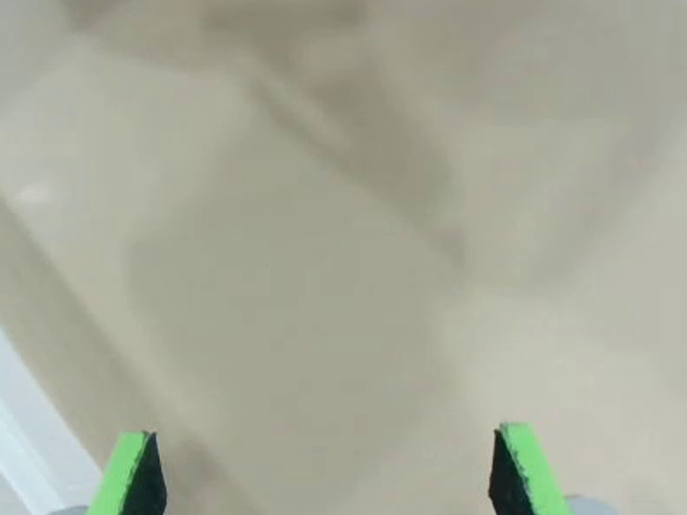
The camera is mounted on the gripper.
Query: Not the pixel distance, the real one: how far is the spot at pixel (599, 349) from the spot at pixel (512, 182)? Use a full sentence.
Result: The spot at pixel (599, 349) and the spot at pixel (512, 182) sit about 92 mm from each other.
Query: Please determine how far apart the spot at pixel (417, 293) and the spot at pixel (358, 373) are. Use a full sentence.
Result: The distance of the spot at pixel (417, 293) from the spot at pixel (358, 373) is about 46 mm.
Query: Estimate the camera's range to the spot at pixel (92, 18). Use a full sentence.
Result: The camera sees the spot at pixel (92, 18) at a depth of 311 mm.
